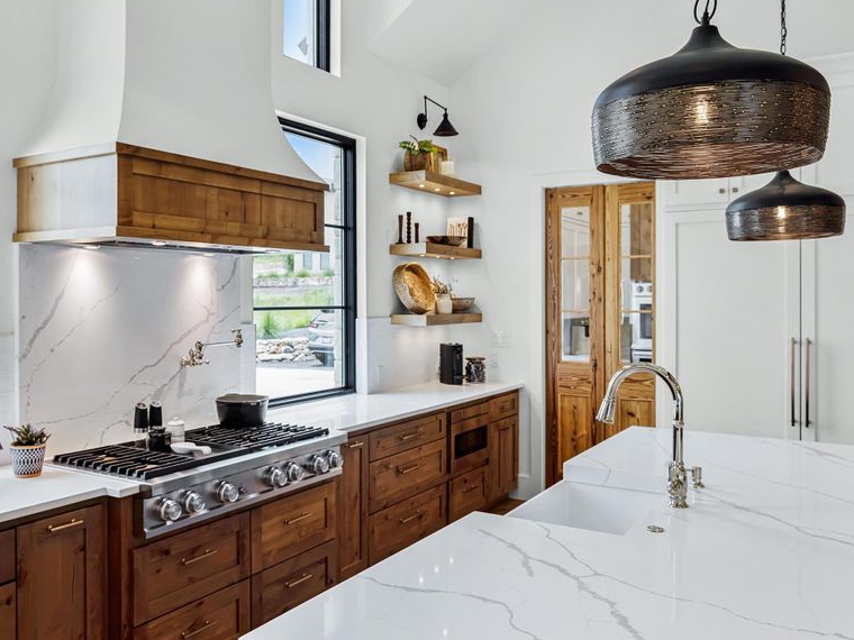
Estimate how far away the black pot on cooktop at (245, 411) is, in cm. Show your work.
Edges: (216, 410), (267, 410)
Physical span: about 22.7 cm
Span in pixels = 267 - 216 = 51 px
Focal length: about 750 px
Depth = focal length * physical span / span in pixels = 750 * 22.7 / 51 = 333.8 cm
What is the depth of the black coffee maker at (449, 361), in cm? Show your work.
Edges: (451, 343), (451, 384)
Physical span: about 28.6 cm
Span in pixels = 384 - 343 = 41 px
Depth = focal length * physical span / span in pixels = 750 * 28.6 / 41 = 523.2 cm
